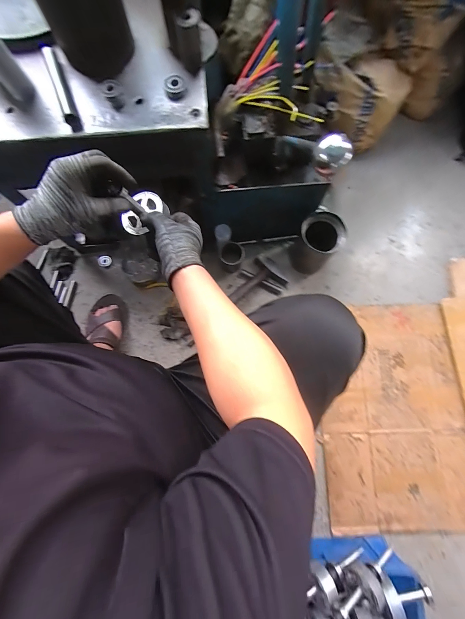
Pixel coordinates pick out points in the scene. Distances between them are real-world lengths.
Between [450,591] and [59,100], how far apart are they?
1.412m

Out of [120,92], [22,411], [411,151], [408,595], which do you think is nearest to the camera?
[22,411]

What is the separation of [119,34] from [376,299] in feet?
2.877

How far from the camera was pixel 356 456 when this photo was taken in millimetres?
773

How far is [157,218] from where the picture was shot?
0.436 m

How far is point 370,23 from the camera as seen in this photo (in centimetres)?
79.8

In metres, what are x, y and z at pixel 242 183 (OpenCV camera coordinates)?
(0.025, -0.302, 0.675)

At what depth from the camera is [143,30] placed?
531 mm

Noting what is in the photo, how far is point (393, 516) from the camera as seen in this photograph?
2.437 feet

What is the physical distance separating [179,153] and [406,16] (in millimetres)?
778

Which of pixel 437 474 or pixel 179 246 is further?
pixel 437 474

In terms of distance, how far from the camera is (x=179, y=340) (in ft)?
2.773

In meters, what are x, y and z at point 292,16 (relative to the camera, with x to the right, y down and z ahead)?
(0.103, -0.502, 0.481)

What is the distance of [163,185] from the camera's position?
64.8 centimetres

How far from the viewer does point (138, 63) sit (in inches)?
20.11

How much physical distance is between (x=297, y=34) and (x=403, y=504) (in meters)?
1.099

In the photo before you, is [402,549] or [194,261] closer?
[194,261]

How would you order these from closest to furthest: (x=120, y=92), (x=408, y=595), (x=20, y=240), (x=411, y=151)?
(x=20, y=240), (x=120, y=92), (x=408, y=595), (x=411, y=151)

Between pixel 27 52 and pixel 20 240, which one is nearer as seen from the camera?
pixel 20 240

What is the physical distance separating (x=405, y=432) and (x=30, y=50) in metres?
1.214

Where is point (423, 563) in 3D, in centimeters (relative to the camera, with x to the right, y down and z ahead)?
(51.1, 68.0, 75.1)

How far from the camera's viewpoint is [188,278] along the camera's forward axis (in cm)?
40.2

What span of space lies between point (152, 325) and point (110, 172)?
1.755 ft
